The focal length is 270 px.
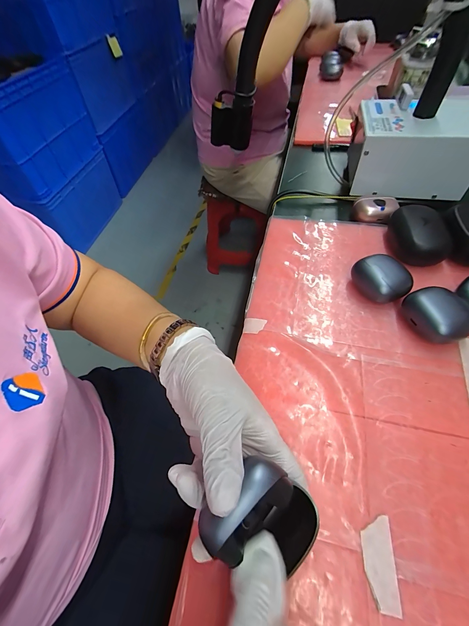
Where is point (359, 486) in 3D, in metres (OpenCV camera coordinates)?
(0.092, 0.127, 0.197)

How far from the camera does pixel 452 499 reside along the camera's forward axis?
189 millimetres

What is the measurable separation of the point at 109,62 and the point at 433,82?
1.72 meters

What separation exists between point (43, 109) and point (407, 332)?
1.63 meters

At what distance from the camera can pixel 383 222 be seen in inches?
14.26

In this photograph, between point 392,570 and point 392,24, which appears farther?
point 392,24

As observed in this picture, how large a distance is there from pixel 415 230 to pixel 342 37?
826mm

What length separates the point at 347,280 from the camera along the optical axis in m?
0.31

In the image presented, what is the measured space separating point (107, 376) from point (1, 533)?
244mm

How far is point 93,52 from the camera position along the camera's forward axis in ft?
4.29

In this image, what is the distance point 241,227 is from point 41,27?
1.12 m

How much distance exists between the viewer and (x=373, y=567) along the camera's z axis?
0.561ft

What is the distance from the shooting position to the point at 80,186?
1385mm

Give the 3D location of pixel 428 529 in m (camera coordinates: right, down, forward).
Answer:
(0.130, 0.145, 0.180)

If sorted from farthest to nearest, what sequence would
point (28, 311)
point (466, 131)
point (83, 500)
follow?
point (466, 131), point (83, 500), point (28, 311)

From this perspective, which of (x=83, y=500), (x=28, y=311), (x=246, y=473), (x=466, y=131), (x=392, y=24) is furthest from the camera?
(x=392, y=24)

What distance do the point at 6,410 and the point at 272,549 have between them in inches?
7.56

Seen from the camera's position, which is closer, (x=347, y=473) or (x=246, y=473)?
(x=246, y=473)

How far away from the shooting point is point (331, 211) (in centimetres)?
41.5

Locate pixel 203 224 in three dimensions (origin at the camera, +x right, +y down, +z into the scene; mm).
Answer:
(-177, -507, 1540)

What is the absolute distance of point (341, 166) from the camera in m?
0.49

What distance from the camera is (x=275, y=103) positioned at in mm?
784

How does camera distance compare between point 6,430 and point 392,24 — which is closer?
point 6,430
